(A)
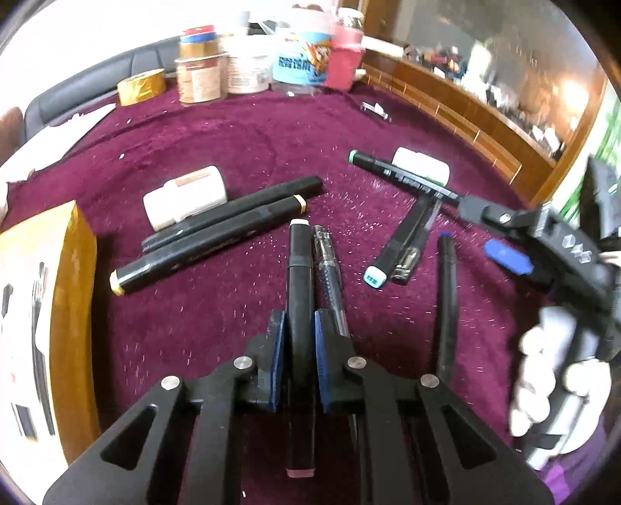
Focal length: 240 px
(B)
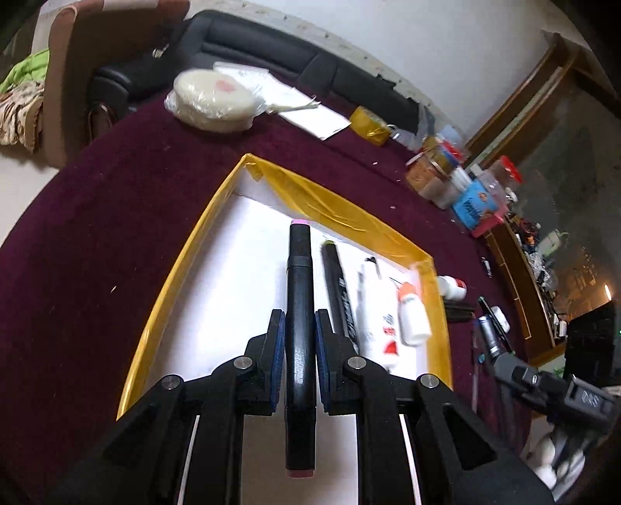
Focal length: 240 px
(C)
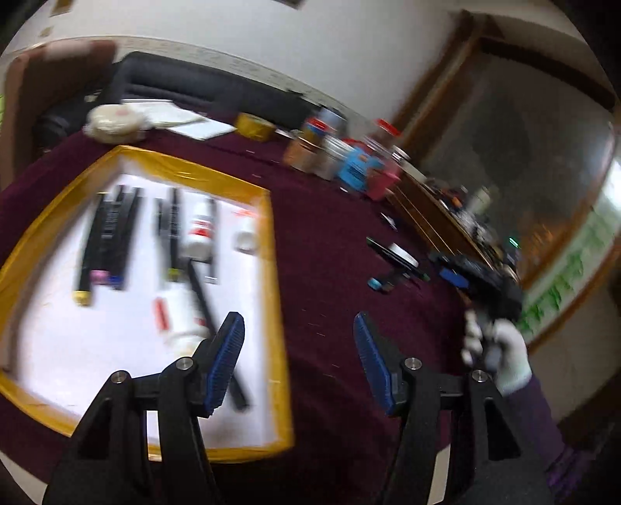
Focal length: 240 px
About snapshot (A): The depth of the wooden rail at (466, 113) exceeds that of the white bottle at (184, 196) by 18.5 inches.
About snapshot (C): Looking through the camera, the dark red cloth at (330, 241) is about 16.2 inches away.
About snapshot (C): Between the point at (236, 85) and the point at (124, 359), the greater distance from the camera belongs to the point at (236, 85).
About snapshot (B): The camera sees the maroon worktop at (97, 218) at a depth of 5.1 inches.
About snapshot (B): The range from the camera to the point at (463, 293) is 11.4 inches.
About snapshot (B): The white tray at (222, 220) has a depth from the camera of 7.3 inches.
